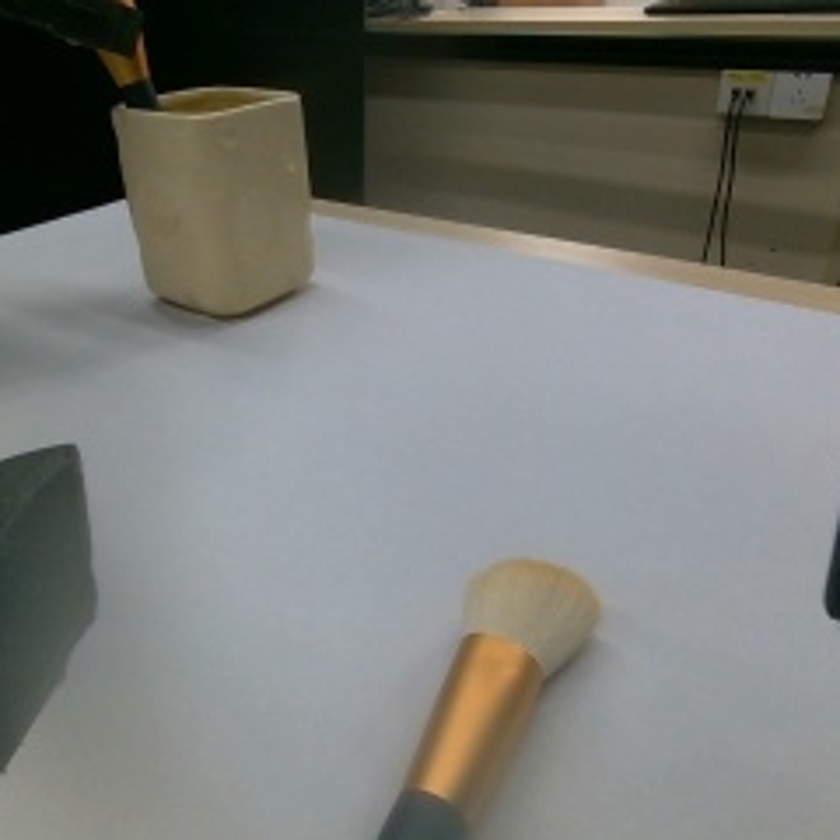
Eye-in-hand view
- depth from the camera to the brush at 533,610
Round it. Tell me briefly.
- 20 cm, roughly.
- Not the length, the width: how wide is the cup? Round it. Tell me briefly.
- About 10 cm.
